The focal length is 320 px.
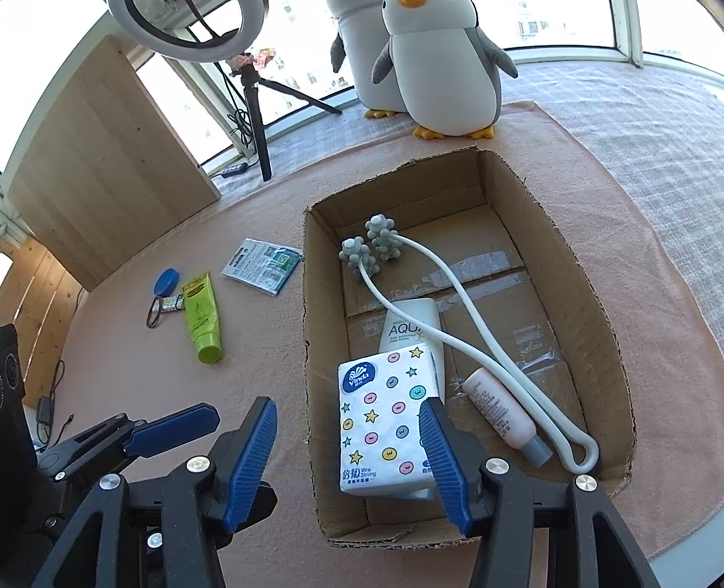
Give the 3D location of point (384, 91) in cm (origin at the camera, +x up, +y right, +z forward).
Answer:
(30.3, 3.6, 40.1)

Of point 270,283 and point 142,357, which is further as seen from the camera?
point 142,357

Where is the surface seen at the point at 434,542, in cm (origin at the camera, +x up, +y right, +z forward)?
(-11.0, 3.5, 10.8)

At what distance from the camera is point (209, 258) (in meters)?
0.419

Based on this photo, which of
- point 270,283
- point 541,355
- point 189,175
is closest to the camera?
point 541,355

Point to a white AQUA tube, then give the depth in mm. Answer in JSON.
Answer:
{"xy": [411, 330], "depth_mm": 212}

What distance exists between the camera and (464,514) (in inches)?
2.37

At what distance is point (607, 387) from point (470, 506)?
12.7 cm

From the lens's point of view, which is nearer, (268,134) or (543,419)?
(543,419)

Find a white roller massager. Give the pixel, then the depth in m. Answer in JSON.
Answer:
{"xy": [381, 246], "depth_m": 0.258}

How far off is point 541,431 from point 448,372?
78 mm

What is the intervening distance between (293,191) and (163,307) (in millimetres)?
247

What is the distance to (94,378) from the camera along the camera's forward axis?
1.351ft

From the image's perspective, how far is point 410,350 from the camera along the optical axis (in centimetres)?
16.7

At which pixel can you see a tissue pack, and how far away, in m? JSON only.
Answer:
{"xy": [384, 423], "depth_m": 0.145}

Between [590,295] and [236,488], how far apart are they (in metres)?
0.184

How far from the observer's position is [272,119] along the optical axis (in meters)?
0.563

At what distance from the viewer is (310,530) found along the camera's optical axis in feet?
0.599

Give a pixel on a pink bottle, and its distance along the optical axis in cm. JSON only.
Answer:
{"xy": [499, 410], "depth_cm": 16.2}

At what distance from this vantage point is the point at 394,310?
21.4 cm

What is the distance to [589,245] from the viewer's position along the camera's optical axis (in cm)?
21.9
